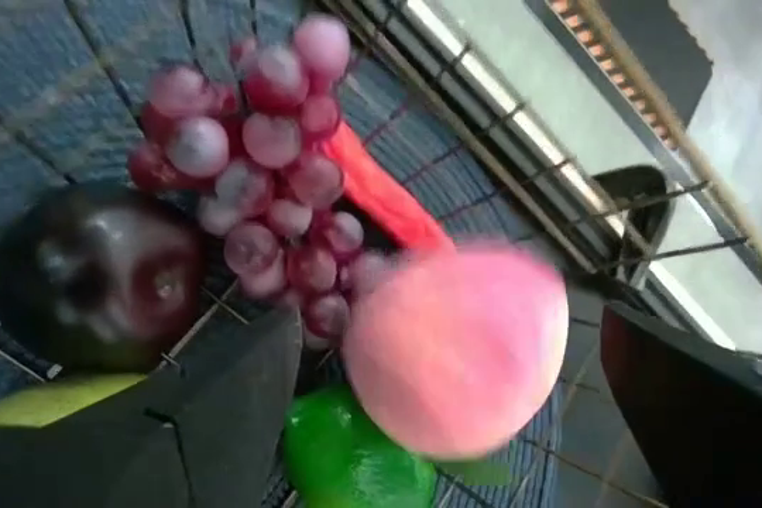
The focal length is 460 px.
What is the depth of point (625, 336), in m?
0.093
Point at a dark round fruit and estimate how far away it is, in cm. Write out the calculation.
Location: (95, 282)
Opposite edges: (87, 370), (101, 180)
Apparent span = sqrt((101 - 87)**2 + (370 - 180)**2) = 191 px
True span ~ 5.8 cm
Depth = focal length * true span / apparent span = 460 * 5.8 / 191 = 14.0 cm
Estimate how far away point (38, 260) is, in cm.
12.6
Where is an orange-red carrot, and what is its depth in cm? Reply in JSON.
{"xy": [384, 198], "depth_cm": 19.9}
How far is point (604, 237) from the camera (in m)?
0.271
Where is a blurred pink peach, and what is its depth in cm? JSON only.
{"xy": [453, 350], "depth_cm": 14.3}
